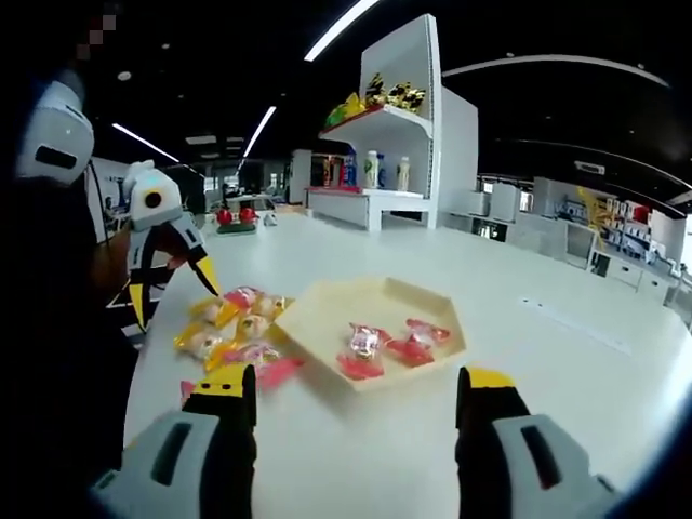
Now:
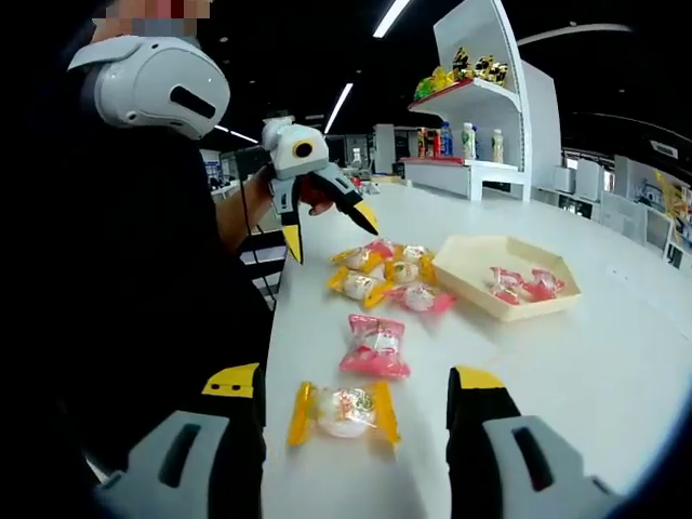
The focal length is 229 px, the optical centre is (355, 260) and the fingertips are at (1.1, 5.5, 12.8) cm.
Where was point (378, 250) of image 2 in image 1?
[237, 300]
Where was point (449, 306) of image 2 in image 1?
[291, 373]
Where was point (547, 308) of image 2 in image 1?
[420, 372]
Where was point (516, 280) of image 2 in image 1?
[377, 339]
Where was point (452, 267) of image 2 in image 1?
[299, 326]
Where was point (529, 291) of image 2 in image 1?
[398, 350]
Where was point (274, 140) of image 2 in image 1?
[130, 186]
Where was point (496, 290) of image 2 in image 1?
[348, 355]
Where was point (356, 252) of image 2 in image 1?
[212, 303]
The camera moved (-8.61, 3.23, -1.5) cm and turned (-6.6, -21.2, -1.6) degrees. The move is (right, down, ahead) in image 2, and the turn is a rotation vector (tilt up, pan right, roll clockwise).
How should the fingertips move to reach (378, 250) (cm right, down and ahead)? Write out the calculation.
In image 1: (237, 300)
Lens distortion: too large to triangulate
Depth ≈ 34.0 cm
Right of the camera = (x − centre x) × depth ÷ focal length = (378 − 355) × 34.0 ÷ 229 = 3.4 cm
Down from the camera = (y − centre y) × depth ÷ focal length = (250 − 260) × 34.0 ÷ 229 = -1.5 cm
Offset = (right, down, depth) − fingertips = (3.4, -1.5, 34.0) − (1.1, 5.5, 12.8) = (2.3, -7.0, 21.2) cm
Between the fingers? no
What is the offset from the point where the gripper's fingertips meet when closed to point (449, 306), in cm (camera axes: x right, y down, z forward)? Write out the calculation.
In image 1: (291, 373)
Lens distortion: too large to triangulate
Depth ≈ 21.3 cm
Right of the camera ≈ 9.4 cm
Down from the camera ≈ 4.6 cm
Offset = (right, down, depth) − fingertips = (9.4, 4.6, 21.3) − (1.1, 5.5, 12.8) = (8.3, -0.9, 8.5) cm
Between the fingers? no
